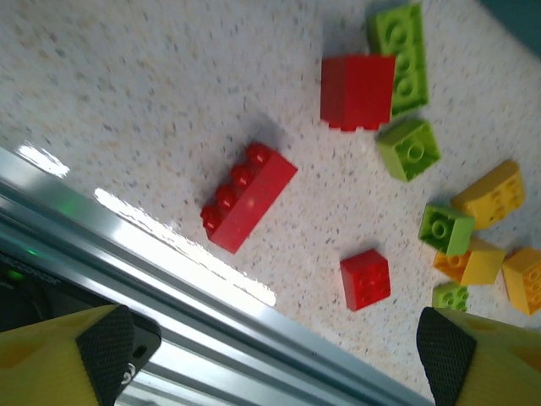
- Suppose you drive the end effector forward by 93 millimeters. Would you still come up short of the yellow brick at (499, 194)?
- Yes.
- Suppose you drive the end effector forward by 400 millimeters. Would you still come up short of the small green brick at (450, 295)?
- No.
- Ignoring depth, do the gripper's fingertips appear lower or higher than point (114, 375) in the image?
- The gripper's fingertips are higher in the image.
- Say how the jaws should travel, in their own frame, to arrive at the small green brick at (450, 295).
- Move the gripper 16 centimeters to the right, 14 centimeters down and 16 centimeters forward.
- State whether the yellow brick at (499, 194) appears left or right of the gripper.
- Easy: right.
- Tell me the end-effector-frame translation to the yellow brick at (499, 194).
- The hand-frame displacement from the fingertips to the yellow brick at (499, 194) is 18 centimeters to the right, 4 centimeters down and 17 centimeters forward.
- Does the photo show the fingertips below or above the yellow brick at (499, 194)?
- In the photo, the fingertips are below the yellow brick at (499, 194).
